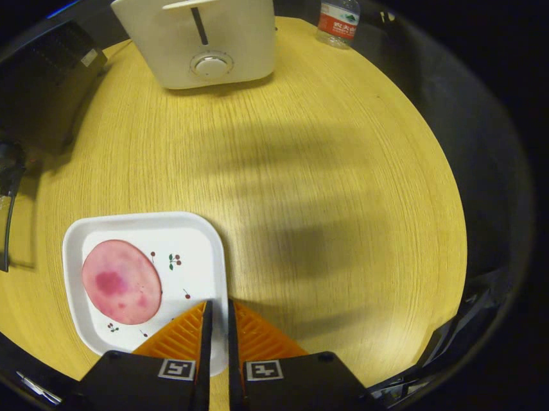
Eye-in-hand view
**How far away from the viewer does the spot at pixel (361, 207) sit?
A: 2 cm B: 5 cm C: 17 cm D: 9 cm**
C

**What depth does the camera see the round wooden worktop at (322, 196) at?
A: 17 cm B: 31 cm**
A

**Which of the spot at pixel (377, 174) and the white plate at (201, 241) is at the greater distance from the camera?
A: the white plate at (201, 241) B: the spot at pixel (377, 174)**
B

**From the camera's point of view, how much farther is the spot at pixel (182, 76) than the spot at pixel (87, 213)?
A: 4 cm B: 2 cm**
B

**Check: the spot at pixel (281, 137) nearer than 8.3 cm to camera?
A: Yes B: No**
B

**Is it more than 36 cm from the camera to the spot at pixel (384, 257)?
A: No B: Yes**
A

